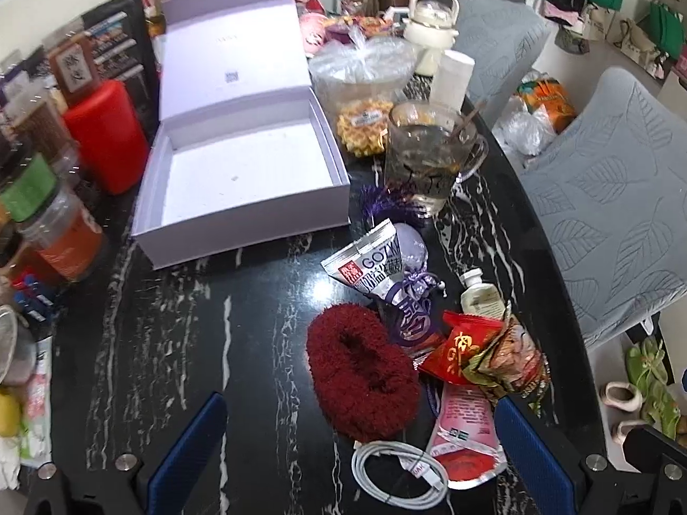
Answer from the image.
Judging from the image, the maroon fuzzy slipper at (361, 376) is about 10 cm long.
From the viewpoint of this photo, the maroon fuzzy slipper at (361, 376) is 22 cm away.
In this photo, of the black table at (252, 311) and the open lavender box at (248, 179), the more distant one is the open lavender box.
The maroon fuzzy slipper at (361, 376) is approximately 7 cm in width.
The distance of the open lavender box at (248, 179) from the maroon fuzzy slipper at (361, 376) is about 28 cm.
